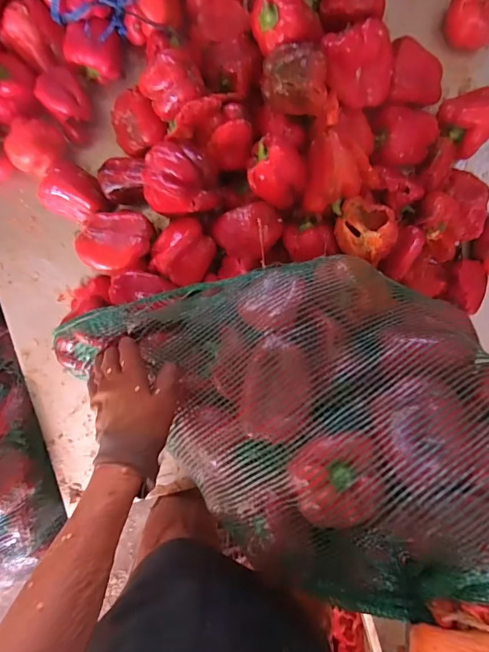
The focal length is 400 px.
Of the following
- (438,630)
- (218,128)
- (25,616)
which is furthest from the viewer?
(218,128)

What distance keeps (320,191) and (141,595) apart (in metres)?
0.59

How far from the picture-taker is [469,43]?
1.919 ft

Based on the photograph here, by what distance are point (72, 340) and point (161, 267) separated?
0.474 ft

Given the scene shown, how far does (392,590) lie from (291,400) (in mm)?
208

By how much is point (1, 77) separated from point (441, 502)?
2.438 feet

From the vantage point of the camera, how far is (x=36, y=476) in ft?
2.25

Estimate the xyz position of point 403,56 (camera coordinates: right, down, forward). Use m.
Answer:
(0.225, -0.381, 0.554)

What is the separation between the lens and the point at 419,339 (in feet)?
1.41

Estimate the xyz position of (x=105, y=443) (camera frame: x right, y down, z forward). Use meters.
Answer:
(-0.144, 0.122, 0.430)

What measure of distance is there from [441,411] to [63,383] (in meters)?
0.59

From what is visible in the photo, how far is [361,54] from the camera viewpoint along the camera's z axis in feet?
1.70

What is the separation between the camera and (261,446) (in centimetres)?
42.8

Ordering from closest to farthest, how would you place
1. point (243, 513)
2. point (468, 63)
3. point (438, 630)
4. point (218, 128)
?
point (438, 630)
point (243, 513)
point (218, 128)
point (468, 63)

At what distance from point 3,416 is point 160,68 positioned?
59.1 centimetres

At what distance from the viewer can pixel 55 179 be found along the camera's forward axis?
1.936 feet

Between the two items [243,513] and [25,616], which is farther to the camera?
[243,513]

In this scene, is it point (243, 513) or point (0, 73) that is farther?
point (0, 73)

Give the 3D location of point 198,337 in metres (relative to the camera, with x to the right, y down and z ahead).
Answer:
(-0.054, 0.013, 0.482)

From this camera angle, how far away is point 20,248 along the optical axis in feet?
2.19

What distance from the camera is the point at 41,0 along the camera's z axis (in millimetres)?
576

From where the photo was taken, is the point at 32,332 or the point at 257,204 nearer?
the point at 257,204

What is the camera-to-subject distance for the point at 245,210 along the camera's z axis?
568 mm
